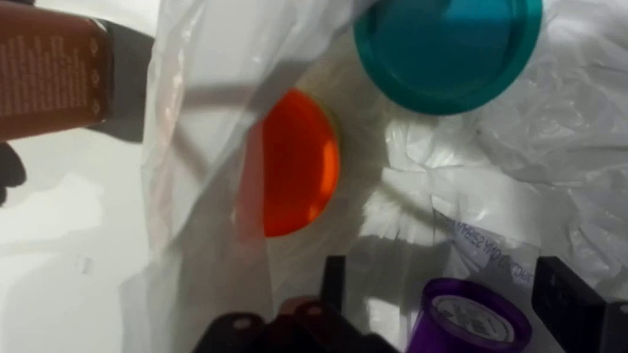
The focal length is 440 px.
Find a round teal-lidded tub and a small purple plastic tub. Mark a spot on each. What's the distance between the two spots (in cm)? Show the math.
Round teal-lidded tub: at (449, 54), depth ≈ 12.5 cm
Small purple plastic tub: at (440, 352), depth ≈ 17.5 cm
Gap in the image plane ≈ 10.1 cm
Depth gap = 17.5 - 12.5 = 5.0 cm
Distance = √(gap in the image plane² + depth gap²) = √(10.1² + 5.0²) = 11.3 cm
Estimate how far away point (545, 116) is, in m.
0.173
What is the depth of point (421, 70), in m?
0.127
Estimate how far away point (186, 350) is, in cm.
11.1
